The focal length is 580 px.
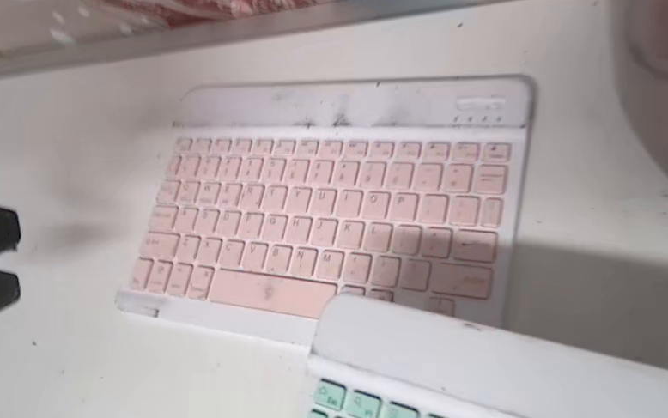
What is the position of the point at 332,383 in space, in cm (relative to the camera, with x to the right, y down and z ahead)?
(0.1, 6.8, 24.3)

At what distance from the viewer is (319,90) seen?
368 millimetres

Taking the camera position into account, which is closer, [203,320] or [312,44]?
[203,320]

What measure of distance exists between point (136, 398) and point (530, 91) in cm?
27.9

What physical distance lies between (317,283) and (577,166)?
0.149m

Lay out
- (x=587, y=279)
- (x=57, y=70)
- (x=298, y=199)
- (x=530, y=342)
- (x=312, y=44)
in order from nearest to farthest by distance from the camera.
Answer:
(x=530, y=342) < (x=587, y=279) < (x=298, y=199) < (x=312, y=44) < (x=57, y=70)

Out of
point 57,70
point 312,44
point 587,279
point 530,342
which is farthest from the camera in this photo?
point 57,70

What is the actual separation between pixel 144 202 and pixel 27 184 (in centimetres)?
12.8

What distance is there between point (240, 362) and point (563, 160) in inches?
7.93

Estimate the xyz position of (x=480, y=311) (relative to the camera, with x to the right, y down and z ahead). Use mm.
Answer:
(72, 46, 272)

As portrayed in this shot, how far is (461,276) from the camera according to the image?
0.922 feet

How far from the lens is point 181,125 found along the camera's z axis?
418 mm

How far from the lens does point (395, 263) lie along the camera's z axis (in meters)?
0.301

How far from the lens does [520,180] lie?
0.934 feet

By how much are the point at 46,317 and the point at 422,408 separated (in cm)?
30.0

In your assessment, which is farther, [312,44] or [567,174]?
[312,44]

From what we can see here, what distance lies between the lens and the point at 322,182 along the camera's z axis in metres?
0.342

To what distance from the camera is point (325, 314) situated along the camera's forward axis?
0.258 m

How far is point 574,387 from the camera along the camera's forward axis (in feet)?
0.638

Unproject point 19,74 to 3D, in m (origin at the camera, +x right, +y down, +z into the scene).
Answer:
(-0.272, -0.110, 0.549)

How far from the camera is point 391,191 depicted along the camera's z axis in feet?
1.046

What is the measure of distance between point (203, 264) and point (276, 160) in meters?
0.074

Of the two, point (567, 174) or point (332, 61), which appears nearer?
point (567, 174)
